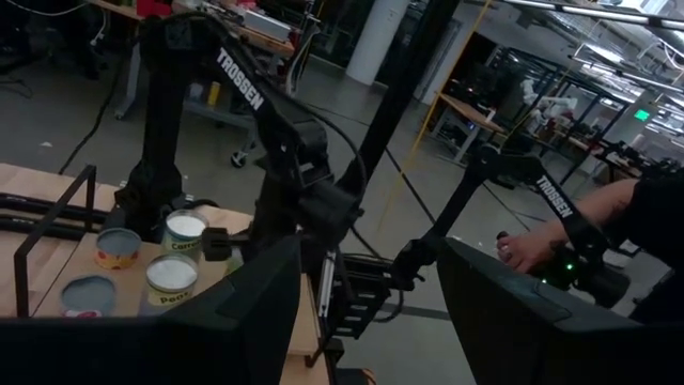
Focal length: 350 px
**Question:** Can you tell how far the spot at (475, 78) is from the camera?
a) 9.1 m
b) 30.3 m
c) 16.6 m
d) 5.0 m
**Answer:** d

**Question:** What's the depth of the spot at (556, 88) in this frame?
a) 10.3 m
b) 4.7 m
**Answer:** b

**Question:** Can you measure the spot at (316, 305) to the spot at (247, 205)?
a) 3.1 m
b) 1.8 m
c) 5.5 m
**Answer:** b

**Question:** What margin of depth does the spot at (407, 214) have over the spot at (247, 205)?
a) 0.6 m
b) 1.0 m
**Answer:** b

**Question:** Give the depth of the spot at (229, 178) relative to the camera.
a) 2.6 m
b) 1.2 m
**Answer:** a

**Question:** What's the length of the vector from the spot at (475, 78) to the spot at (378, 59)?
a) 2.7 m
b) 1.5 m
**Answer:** b

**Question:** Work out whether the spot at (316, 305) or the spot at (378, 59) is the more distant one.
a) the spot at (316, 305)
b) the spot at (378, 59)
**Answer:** b

